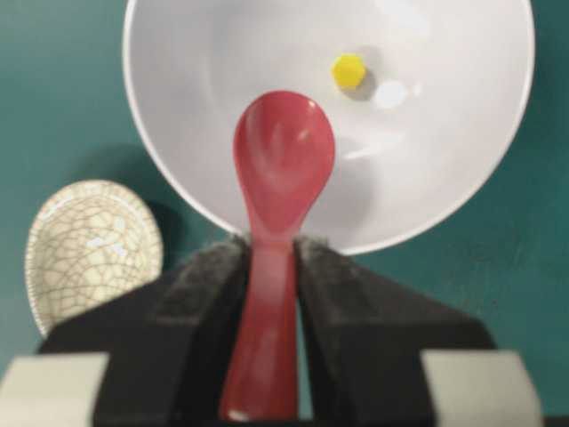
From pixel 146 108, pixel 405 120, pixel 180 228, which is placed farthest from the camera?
pixel 180 228

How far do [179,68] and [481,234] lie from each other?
16.4 cm

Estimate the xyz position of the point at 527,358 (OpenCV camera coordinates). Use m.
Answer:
(0.125, 0.069, 0.292)

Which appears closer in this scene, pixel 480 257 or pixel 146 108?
pixel 146 108

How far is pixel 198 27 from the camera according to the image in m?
0.249

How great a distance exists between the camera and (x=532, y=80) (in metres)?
0.276

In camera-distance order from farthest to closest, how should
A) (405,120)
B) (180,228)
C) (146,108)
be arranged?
(180,228), (405,120), (146,108)

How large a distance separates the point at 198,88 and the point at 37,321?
13.3 centimetres

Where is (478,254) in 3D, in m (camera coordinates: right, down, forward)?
(0.098, 0.017, 0.287)

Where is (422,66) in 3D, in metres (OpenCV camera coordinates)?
(0.064, -0.070, 0.259)

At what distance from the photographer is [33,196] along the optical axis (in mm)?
293

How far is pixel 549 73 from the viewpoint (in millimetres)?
275

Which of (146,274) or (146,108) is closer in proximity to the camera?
(146,108)

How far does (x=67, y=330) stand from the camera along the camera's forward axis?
0.083 metres

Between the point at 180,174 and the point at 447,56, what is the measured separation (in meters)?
0.126

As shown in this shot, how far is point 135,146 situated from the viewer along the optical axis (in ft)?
0.944

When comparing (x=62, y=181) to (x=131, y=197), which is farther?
(x=62, y=181)

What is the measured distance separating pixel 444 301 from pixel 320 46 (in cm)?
13.9

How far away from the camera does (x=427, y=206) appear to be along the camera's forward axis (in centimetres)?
22.7

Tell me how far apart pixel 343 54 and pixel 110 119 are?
0.118 meters

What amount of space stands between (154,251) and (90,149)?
66 mm

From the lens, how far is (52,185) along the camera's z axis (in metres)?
0.292

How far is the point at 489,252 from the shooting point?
0.940ft
